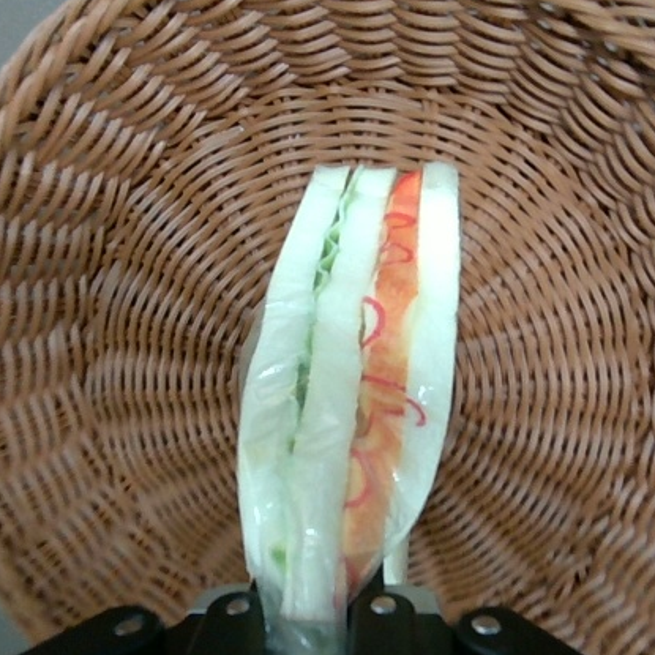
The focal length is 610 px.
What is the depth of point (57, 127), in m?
0.192
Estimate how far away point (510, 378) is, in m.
0.232
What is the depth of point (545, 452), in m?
0.235
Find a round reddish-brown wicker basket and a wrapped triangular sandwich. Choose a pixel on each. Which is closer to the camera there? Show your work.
Round reddish-brown wicker basket: at (56, 355), depth ≈ 23.3 cm
Wrapped triangular sandwich: at (352, 419), depth ≈ 14.2 cm
Comparison: 14.2 < 23.3
Closer: wrapped triangular sandwich
